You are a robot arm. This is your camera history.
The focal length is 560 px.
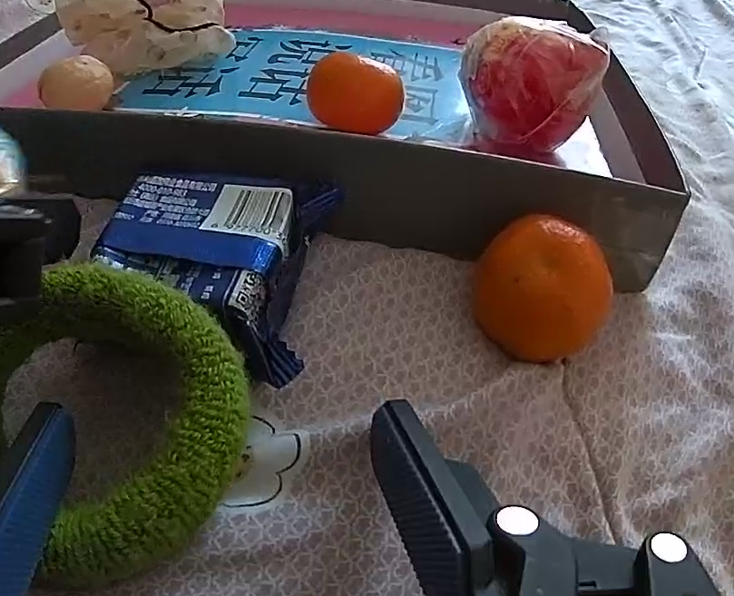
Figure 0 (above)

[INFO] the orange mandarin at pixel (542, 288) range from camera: 140 millimetres
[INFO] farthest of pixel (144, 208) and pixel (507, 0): Pixel (507, 0)
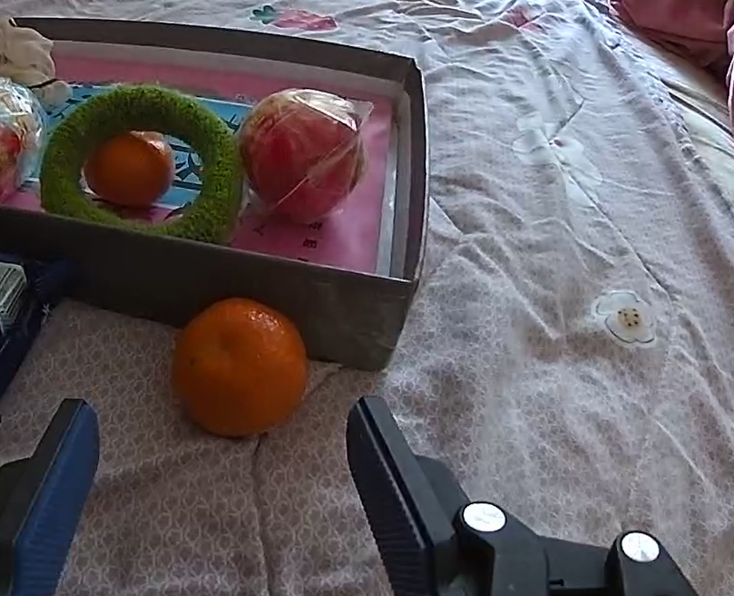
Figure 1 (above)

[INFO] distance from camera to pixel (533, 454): 174 millimetres
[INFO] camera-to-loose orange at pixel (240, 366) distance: 145 millimetres
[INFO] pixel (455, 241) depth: 249 millimetres
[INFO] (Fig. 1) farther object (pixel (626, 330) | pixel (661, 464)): Pixel (626, 330)
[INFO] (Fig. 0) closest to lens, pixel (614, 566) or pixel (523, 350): Pixel (614, 566)
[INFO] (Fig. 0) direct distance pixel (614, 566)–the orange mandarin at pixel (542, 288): 76 millimetres
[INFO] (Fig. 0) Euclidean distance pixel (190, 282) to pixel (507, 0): 293 millimetres
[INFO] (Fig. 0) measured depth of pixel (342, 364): 146 millimetres
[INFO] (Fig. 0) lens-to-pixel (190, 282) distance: 131 millimetres
